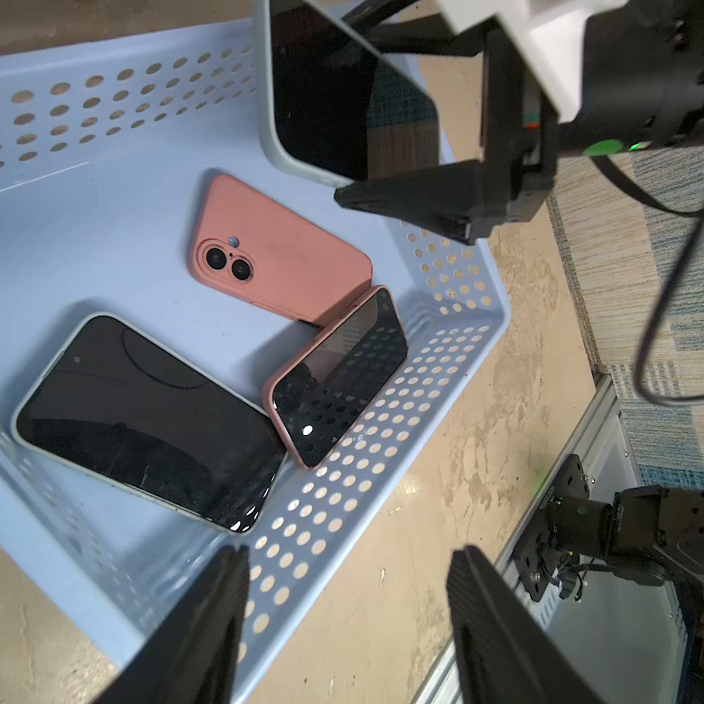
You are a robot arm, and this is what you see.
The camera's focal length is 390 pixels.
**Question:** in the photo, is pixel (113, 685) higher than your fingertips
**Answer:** No.

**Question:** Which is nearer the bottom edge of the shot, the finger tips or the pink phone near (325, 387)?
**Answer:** The finger tips are closer to the bottom edge than the pink phone near (325, 387).

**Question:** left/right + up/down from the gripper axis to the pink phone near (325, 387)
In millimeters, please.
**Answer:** Go 20 mm left and 70 mm down.

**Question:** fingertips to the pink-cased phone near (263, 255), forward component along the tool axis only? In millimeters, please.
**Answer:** Around 209 mm to go.

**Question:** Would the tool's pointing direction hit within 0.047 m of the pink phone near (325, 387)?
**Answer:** No.

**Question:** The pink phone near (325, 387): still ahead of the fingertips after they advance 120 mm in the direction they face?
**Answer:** Yes.

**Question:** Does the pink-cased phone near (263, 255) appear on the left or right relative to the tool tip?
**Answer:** left

